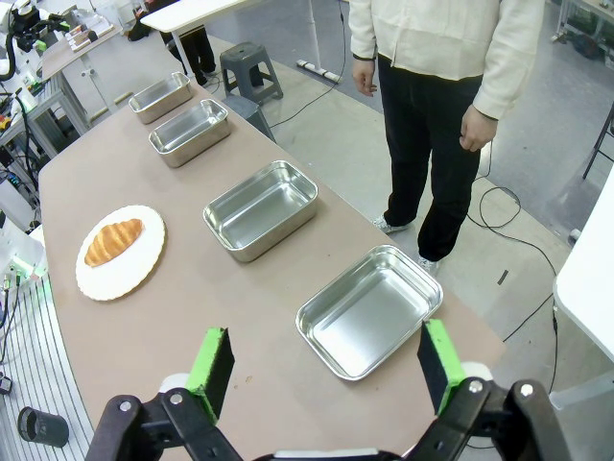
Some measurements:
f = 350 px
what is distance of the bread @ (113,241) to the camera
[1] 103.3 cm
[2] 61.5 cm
[2] 61.5 cm
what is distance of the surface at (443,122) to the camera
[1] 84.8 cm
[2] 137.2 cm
[1] 84.8 cm
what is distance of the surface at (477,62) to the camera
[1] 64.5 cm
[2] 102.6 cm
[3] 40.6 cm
[1] 64.5 cm
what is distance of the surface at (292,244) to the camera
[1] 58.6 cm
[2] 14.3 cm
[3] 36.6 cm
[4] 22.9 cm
[1] 58.6 cm
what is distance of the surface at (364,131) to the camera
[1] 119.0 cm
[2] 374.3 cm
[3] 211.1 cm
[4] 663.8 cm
[3] 211.1 cm
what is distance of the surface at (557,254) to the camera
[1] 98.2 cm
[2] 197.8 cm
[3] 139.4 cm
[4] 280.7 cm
[3] 139.4 cm
